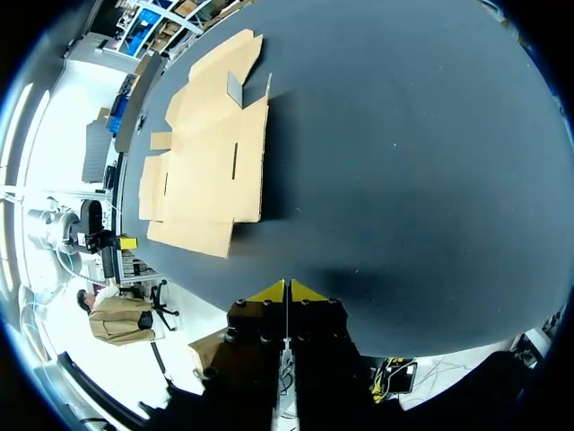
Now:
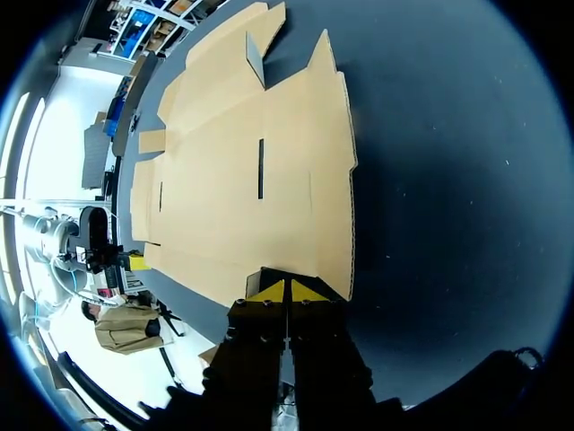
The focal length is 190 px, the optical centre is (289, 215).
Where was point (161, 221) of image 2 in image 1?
[165, 203]
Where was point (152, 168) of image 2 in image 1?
[160, 162]
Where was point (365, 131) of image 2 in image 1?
[292, 137]
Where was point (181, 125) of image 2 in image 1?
[184, 129]
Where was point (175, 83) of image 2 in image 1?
[180, 92]
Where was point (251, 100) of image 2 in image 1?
[233, 115]
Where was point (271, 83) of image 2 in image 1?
[245, 104]
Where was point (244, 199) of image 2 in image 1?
[224, 181]
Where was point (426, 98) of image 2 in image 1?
[335, 110]
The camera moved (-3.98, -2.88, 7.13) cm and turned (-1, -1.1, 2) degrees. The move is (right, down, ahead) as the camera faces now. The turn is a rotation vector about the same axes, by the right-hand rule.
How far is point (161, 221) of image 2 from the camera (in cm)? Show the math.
In image 1: (165, 203)
Lens distortion: too large to triangulate
Estimated depth ≈ 22.5 cm
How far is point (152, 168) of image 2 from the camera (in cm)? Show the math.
In image 1: (160, 162)
Lens distortion: too large to triangulate
Estimated depth ≈ 25.5 cm
